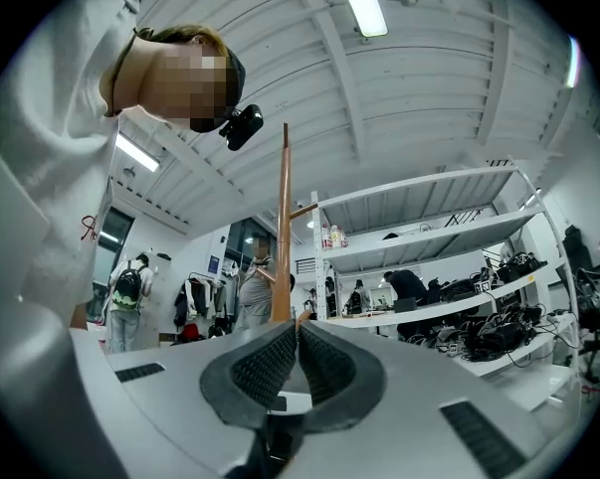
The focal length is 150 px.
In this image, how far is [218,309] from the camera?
320.5cm

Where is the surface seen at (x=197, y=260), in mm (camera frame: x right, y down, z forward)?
(-2520, 516, 3232)

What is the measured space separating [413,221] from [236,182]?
2432 millimetres

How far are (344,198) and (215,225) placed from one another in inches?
101.46

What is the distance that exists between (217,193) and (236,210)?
452mm

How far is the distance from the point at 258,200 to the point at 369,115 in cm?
187.9

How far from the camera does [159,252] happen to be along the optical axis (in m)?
2.431

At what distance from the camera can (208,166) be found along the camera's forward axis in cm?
180.1

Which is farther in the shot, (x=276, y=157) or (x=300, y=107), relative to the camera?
(x=276, y=157)

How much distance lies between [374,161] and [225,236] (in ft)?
13.704

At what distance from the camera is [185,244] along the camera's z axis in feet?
9.923

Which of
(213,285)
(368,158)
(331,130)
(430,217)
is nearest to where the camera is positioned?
(430,217)

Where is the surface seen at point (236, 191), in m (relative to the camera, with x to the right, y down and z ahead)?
(-1.028, -0.790, 2.266)

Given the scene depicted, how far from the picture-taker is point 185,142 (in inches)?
57.31

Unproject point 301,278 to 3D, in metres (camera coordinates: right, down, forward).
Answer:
(0.098, 1.839, 6.865)

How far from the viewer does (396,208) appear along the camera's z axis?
3.791 feet

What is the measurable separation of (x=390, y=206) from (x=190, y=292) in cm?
363.5

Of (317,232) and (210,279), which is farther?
(210,279)

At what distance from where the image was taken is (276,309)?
0.268 metres

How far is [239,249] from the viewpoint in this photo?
15.591 ft

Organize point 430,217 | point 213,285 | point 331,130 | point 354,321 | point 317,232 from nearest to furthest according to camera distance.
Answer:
point 354,321
point 317,232
point 430,217
point 331,130
point 213,285

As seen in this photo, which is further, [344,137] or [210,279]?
[210,279]

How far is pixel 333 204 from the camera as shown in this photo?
110.4 centimetres
